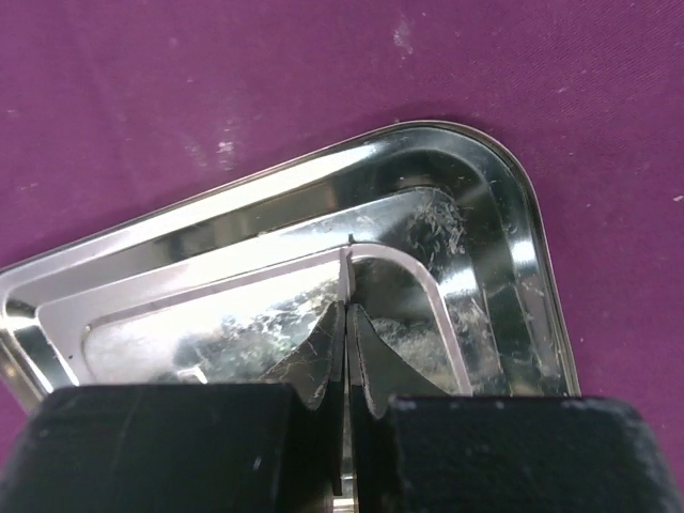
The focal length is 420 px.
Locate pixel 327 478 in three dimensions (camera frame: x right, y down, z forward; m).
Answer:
(-0.003, 0.032, 0.063)

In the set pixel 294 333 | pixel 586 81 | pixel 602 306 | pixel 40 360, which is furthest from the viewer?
pixel 40 360

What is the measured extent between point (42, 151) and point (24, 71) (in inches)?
1.08

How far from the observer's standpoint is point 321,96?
128 mm

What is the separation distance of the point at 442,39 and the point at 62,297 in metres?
0.185

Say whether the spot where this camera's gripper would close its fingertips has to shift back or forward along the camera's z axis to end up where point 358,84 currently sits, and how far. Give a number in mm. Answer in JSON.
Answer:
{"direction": "back", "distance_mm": 25}

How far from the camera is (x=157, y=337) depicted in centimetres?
18.2

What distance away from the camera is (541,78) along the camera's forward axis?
4.46 inches

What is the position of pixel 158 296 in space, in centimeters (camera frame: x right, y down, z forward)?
(-7.9, 1.4, 17.2)

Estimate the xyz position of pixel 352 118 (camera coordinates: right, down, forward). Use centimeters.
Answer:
(0.0, -4.4, 12.8)

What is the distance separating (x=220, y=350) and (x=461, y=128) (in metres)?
0.128

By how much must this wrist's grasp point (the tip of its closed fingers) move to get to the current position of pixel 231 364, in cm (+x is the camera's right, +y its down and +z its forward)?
(-5.0, 2.6, 3.0)

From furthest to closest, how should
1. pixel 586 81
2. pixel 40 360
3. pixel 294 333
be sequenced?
pixel 40 360 > pixel 294 333 > pixel 586 81

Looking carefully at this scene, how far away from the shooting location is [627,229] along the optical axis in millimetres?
124

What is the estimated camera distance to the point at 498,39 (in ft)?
0.367

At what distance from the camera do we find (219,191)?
5.79 inches

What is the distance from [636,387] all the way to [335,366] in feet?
0.391

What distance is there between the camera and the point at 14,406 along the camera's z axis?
22.6cm

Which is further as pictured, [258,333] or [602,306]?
[258,333]

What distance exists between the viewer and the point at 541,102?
4.55 inches

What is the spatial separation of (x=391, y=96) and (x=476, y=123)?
0.026 meters

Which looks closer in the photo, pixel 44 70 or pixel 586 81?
pixel 586 81

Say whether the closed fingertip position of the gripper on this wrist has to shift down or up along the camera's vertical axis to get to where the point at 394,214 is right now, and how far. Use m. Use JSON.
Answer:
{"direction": "up", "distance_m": 0.034}

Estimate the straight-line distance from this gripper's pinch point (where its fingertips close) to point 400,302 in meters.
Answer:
0.020

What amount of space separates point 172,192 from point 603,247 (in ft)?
0.478

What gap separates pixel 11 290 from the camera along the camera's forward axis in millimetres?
185

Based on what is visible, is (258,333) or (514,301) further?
(258,333)
